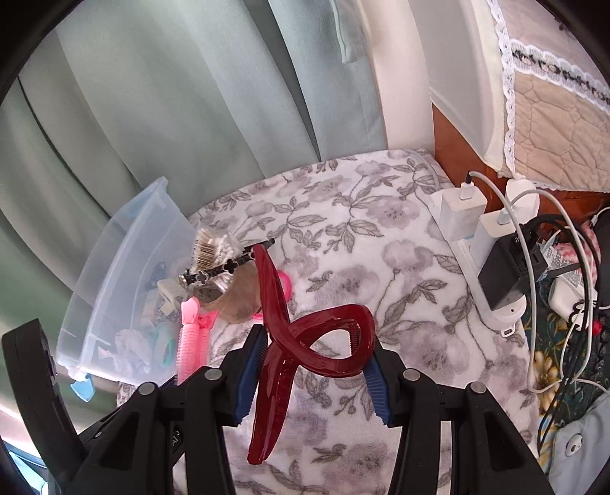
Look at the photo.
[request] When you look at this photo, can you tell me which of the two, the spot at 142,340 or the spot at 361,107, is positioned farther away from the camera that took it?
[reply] the spot at 361,107
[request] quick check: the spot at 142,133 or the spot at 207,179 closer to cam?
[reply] The spot at 142,133 is closer to the camera.
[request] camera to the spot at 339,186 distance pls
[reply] It's roughly 36.7 cm from the lens.
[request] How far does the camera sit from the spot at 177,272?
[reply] 30.7 cm, roughly.
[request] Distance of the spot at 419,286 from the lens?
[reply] Roughly 23.1 cm.
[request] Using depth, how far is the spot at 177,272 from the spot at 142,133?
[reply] ~26.9 cm
